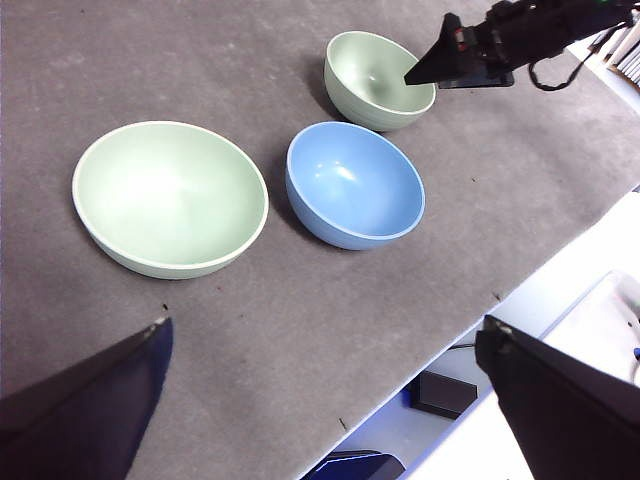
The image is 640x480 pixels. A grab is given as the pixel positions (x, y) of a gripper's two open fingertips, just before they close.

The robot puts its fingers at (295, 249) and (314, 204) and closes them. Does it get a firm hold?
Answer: Yes

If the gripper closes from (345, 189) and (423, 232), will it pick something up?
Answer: Yes

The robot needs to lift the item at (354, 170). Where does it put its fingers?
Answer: [[350, 193], [416, 235]]

